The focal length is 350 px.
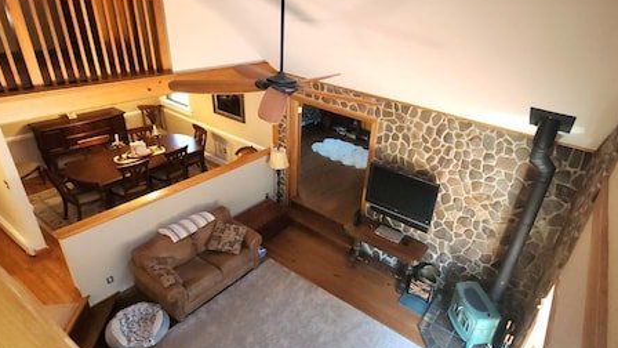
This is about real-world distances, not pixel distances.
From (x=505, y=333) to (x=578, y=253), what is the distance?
2.21 metres

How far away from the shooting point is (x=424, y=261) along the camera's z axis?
4949 mm

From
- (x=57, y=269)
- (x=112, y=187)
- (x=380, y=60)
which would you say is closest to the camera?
(x=380, y=60)

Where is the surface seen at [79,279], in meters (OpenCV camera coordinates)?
(-2.60, 1.22, 4.44)

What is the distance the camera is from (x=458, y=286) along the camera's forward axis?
14.2 ft

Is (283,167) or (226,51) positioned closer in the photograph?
(226,51)

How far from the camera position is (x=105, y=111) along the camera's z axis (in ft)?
26.6

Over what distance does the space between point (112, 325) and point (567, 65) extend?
16.8 feet

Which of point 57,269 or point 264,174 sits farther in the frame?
point 264,174

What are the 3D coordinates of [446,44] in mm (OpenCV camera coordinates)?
(1105, -1027, 2709)

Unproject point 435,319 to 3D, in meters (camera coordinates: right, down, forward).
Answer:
(1.72, 1.97, 4.52)

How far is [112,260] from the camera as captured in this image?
15.3ft

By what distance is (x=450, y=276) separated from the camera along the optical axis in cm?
478

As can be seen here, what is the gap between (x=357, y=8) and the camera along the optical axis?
278 centimetres

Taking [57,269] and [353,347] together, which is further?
[57,269]

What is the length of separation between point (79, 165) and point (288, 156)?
3.43 metres

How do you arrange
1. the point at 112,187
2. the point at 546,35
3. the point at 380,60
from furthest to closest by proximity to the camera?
the point at 112,187 > the point at 380,60 > the point at 546,35

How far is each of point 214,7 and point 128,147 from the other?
3.54 metres

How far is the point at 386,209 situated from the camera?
16.3 feet

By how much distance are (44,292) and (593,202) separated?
5.97 meters

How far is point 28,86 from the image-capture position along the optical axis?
3950 mm

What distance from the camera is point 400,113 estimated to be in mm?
4659

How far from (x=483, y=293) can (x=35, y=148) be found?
8443 mm
